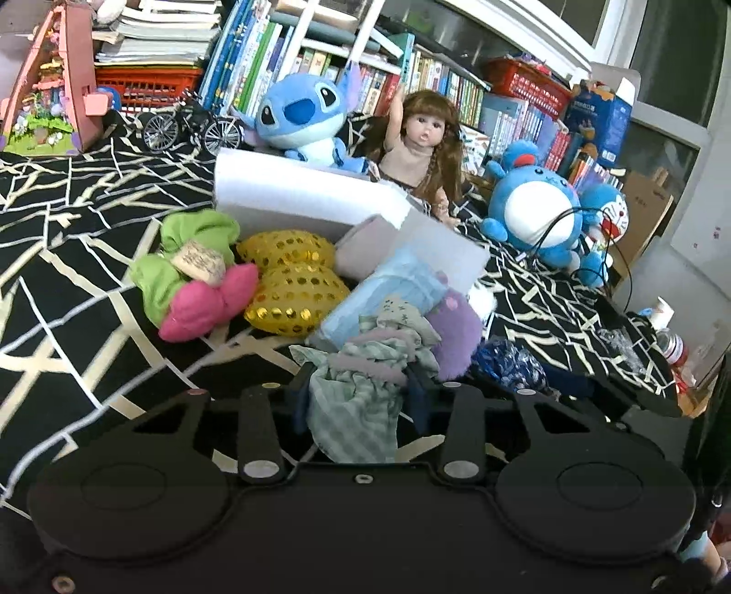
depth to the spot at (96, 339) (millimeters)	156
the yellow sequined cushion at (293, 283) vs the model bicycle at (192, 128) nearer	yellow sequined cushion
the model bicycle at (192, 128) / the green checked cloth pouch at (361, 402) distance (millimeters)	554
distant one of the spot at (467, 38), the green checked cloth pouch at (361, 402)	spot at (467, 38)
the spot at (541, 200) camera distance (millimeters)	583
